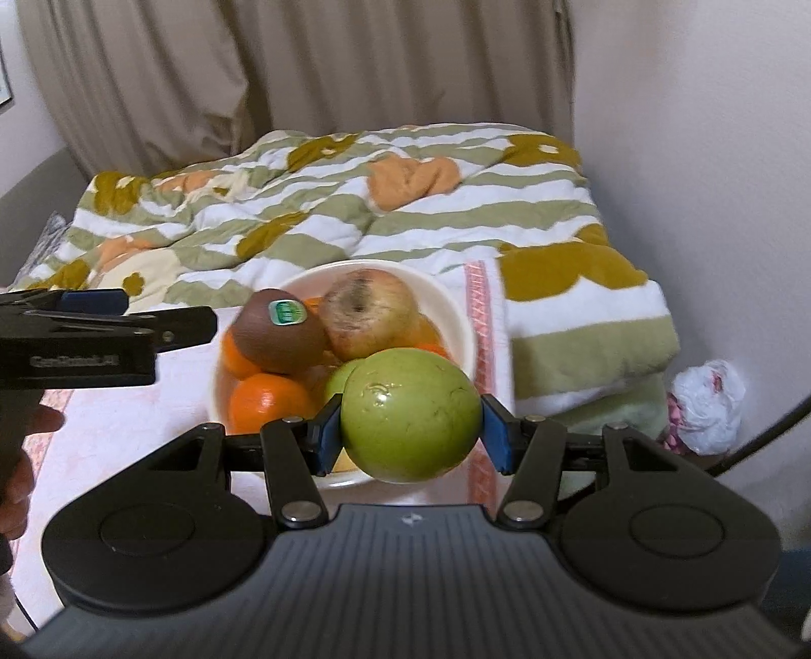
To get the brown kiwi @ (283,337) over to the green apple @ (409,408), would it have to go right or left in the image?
Right
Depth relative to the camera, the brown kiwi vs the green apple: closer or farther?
Farther
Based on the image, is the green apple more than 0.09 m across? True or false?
False
